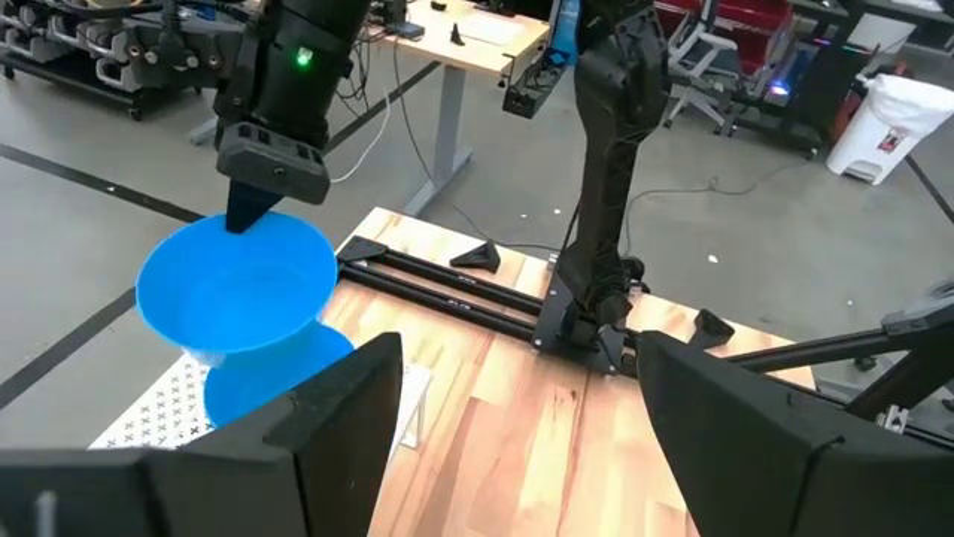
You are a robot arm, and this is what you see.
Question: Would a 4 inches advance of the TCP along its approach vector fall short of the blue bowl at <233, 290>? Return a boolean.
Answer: true

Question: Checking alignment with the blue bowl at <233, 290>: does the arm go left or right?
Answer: left

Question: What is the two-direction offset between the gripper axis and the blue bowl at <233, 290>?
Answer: left: 7.5 inches, down: 3.0 inches

